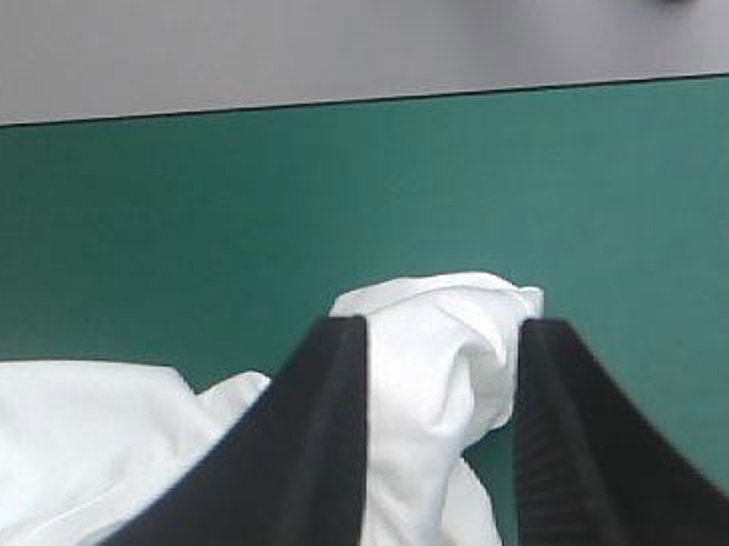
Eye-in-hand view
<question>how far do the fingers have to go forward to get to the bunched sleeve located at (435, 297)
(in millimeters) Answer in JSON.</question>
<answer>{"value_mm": 225}</answer>
